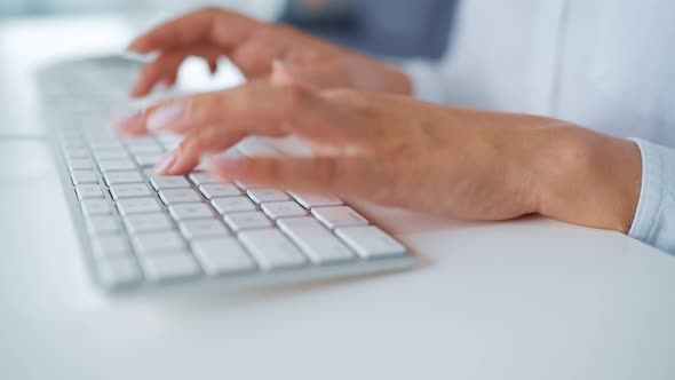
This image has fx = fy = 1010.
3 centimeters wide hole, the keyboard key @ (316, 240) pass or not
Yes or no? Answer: yes
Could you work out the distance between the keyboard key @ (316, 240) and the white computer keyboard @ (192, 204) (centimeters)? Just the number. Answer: 6.8
